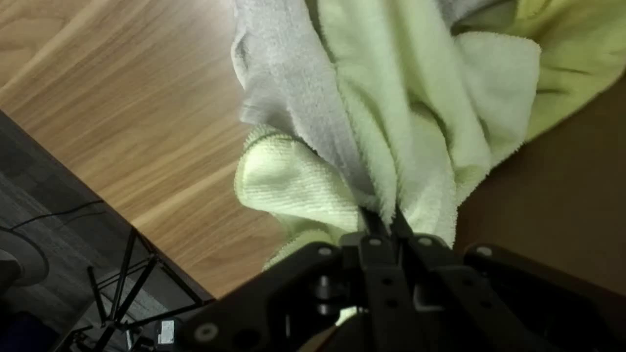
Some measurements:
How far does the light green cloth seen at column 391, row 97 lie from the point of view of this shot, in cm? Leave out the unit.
16.3

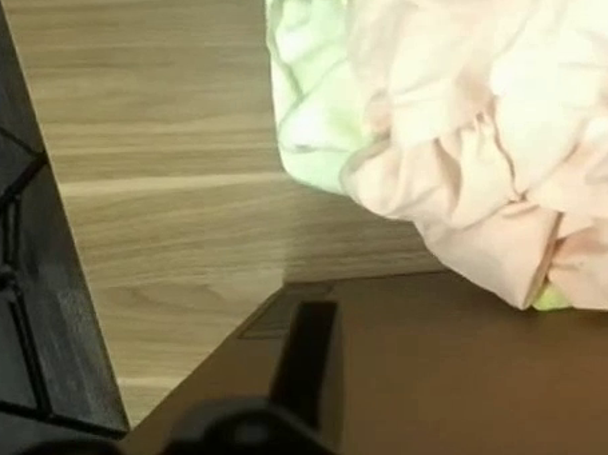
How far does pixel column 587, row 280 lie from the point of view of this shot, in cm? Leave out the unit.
50.4

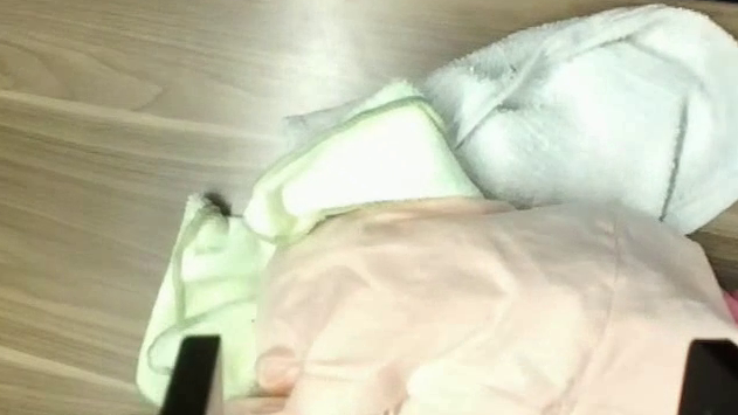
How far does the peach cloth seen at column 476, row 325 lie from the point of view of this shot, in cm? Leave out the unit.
38.9

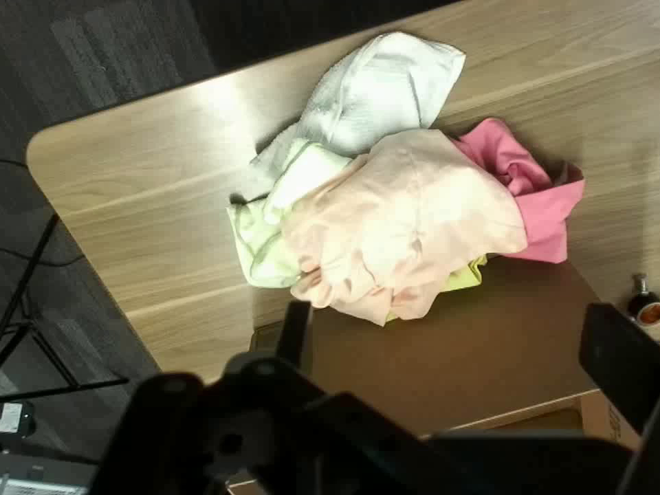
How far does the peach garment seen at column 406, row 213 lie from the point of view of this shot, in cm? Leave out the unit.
56.6

